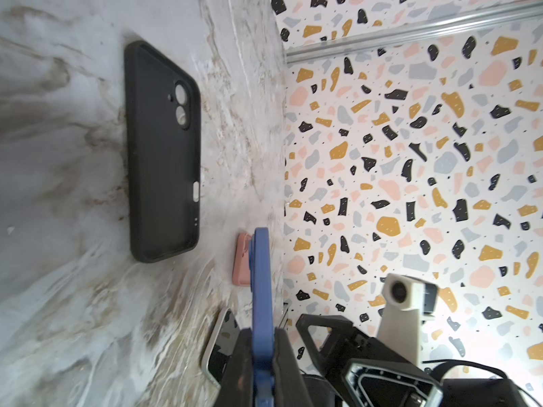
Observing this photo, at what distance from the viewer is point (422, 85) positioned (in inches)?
25.63

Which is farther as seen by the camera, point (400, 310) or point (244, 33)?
point (244, 33)

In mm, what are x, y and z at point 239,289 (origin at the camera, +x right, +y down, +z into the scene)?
(-50, 126, 350)

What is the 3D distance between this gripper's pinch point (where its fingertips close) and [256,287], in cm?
2.3

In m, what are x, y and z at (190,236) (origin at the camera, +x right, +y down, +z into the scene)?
(-0.082, 0.032, 0.225)

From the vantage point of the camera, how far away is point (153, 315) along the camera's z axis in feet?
0.588

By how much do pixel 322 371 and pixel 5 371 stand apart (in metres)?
0.259

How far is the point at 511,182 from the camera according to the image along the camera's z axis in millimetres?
608

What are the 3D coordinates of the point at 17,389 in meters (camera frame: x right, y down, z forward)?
(-0.118, 0.080, 0.099)

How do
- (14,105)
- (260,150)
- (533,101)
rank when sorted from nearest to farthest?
(14,105), (260,150), (533,101)

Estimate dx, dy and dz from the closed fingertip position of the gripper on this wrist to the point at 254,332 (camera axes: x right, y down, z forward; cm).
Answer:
(-0.3, -1.1, -1.1)

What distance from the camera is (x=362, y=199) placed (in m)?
0.684

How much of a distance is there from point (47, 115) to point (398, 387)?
0.977 ft

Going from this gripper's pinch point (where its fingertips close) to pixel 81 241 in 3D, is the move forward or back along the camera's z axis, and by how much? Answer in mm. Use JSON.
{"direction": "forward", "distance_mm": 36}

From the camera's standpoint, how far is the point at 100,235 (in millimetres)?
139

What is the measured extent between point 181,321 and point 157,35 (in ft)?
0.768

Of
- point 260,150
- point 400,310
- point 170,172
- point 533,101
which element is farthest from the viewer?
point 533,101

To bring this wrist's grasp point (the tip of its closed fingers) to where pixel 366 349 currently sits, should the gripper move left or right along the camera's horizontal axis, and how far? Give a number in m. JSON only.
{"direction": "right", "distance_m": 0.106}

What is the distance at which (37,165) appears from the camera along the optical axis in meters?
0.110

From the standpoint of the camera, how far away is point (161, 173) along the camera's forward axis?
18.4cm

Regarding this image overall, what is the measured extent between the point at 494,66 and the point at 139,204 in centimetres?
86.1

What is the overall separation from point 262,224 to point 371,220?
379mm

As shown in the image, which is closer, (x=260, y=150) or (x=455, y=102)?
(x=260, y=150)

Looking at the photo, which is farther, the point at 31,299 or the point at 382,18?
the point at 382,18

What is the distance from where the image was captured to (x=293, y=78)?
750mm

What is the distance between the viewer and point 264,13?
0.473 meters

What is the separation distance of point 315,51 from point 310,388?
30.57 inches
